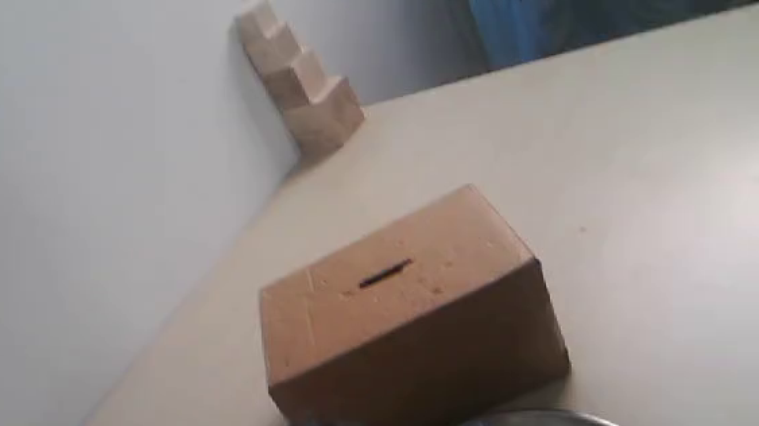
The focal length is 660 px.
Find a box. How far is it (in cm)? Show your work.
Pixel: (425, 324)
Edge pixels: (268, 390), (540, 269)
Apparent size = sqrt((540 - 268)**2 + (390 - 269)**2) = 298 px
Physical size ~ 19.1 cm
Depth = focal length * physical size / apparent size = 660 * 19.1 / 298 = 42.3 cm
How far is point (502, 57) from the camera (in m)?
1.80
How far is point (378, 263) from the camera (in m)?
0.49
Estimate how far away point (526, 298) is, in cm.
42.5
